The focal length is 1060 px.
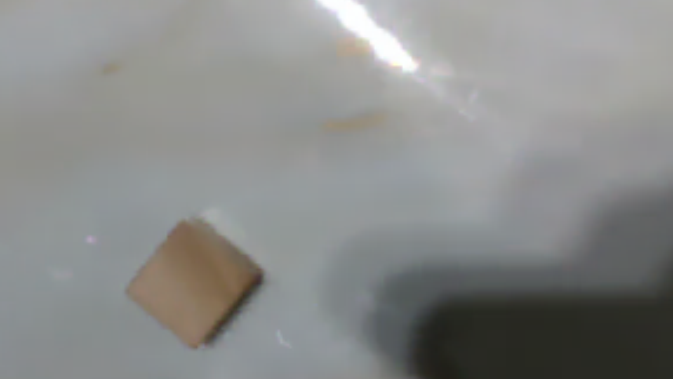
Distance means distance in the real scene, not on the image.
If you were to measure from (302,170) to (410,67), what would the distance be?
0.03m

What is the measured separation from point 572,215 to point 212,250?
7.7 cm

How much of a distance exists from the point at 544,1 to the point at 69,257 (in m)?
0.12

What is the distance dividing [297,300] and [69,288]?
5.3 cm

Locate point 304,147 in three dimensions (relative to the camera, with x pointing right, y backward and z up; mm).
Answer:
(-7, -234, 9)

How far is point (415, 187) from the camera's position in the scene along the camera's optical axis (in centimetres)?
23.4

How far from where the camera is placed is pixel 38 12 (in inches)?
9.30

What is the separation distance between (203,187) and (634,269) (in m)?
0.10

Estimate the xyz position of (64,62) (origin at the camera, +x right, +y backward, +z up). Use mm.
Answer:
(-61, -236, 28)

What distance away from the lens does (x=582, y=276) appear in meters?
0.23

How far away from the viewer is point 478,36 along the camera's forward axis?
23.2 centimetres

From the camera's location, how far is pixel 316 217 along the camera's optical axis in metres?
0.23

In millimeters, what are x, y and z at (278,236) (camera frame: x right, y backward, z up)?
(-13, -236, -10)

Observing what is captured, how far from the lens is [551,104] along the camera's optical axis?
0.759 feet

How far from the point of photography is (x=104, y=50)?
23.6cm

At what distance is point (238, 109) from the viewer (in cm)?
23.5

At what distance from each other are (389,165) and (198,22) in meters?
0.05

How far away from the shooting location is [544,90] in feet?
0.76
